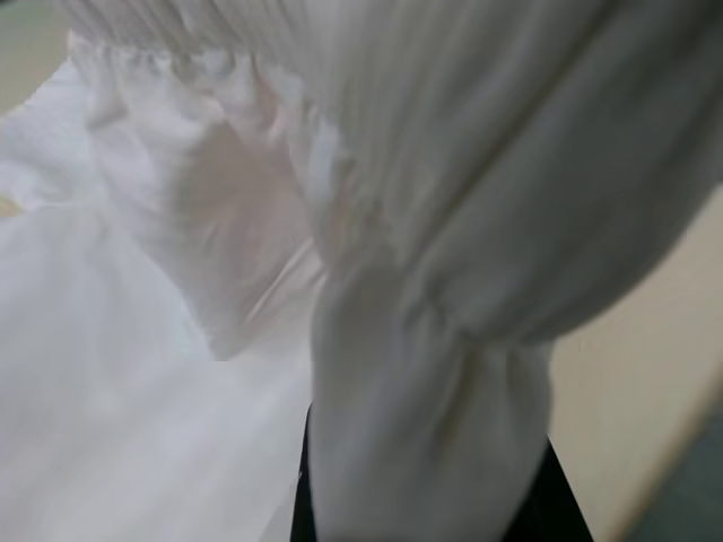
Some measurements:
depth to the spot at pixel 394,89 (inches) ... 3.0
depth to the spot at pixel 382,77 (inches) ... 3.1
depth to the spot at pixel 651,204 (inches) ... 2.5
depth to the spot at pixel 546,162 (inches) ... 2.5
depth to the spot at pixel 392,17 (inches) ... 2.9
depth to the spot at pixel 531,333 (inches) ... 2.9
